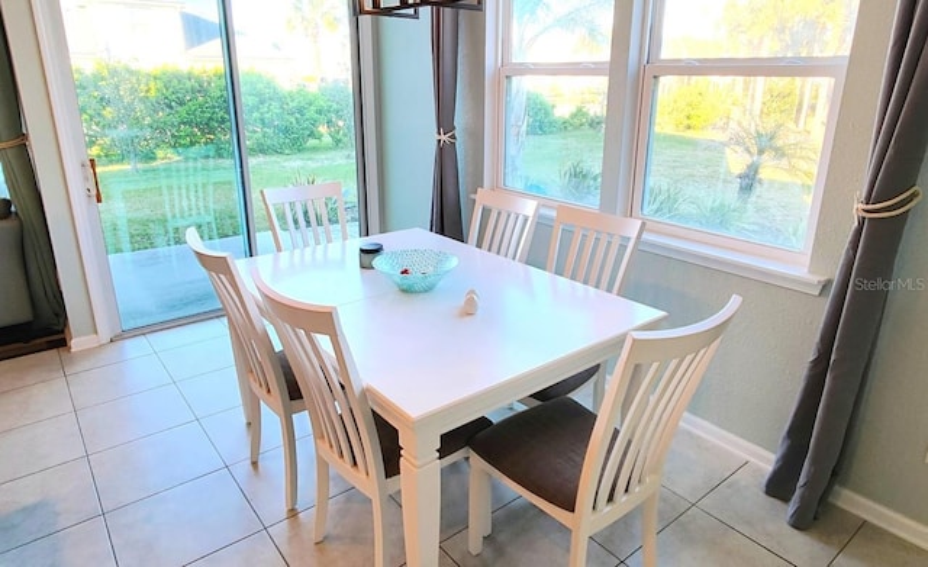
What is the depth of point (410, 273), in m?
2.186
